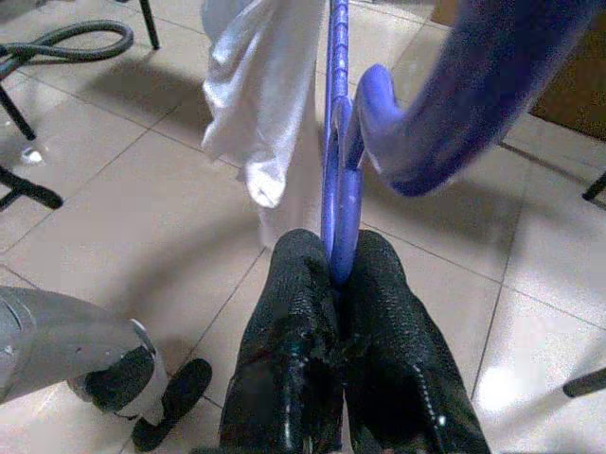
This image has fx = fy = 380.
Does the gap between the lens and the spot at (581, 215) exceed 2000 millimetres? Answer yes or no.
no
Tell me whether the spot at (572, 214) is closer to the camera than the spot at (98, 382). Answer yes or no.
no
Estimate depth: the spot at (163, 381). (Unit: mm)
about 566 millimetres
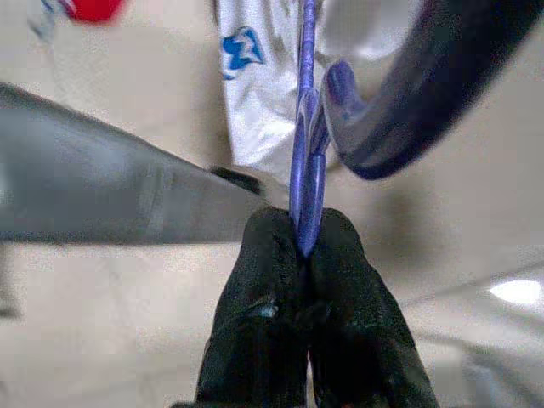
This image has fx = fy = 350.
Does the gap between the lens and the spot at (256, 304) exceed 30 millimetres? Answer yes or no.
yes
Tell me whether the spot at (257, 308) is closer to the camera than the spot at (55, 55). Answer yes or no.
yes
Estimate depth: the spot at (324, 261). (Unit: mm)
about 71 millimetres
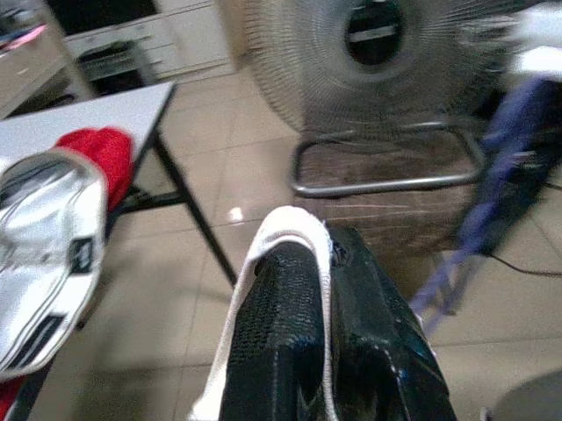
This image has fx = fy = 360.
Does the gap between the lens and the spot at (306, 246) exceed 190 millimetres? Answer yes or no.
no
Tell me whether the spot at (450, 169) is closer to the camera than the spot at (76, 223). Answer yes or no.
no
Estimate depth: the spot at (277, 37). (Unit: mm)
about 655 millimetres
